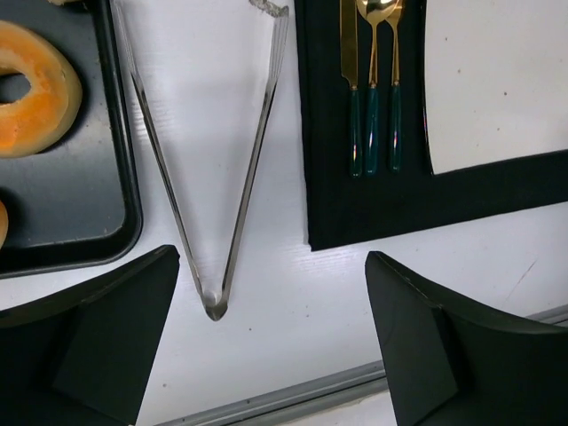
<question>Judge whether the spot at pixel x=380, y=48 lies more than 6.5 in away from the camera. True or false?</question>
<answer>true</answer>
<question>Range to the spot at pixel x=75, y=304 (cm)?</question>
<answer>about 8.4 cm</answer>
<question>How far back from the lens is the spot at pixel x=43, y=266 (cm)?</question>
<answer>about 27.1 cm</answer>
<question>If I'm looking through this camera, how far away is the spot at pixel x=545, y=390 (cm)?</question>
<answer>about 5.2 cm</answer>
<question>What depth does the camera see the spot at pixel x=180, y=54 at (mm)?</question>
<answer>about 278 mm</answer>
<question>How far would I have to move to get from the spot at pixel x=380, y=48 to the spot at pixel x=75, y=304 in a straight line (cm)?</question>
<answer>about 32.0 cm</answer>
